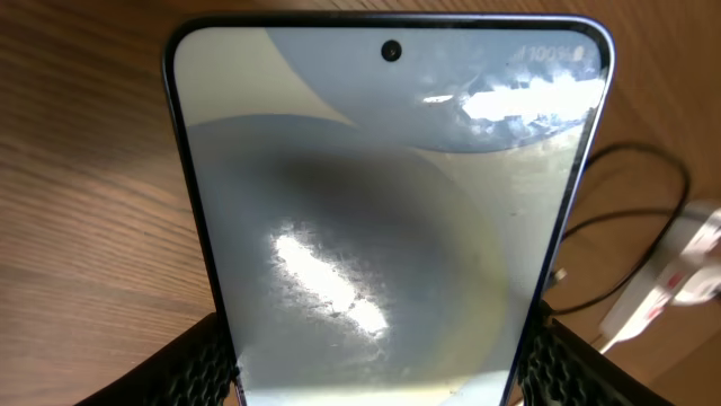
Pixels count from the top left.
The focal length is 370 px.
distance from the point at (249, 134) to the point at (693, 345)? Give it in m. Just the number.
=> 0.946
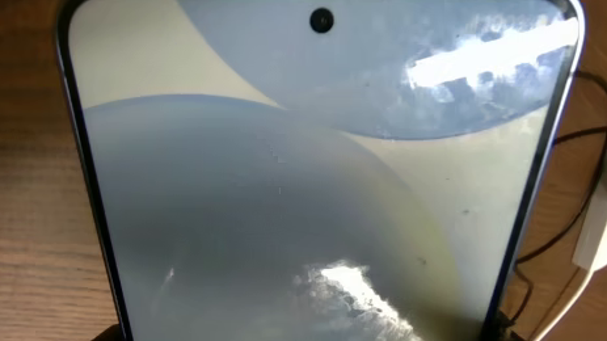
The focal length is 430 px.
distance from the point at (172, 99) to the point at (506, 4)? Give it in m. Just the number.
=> 0.050
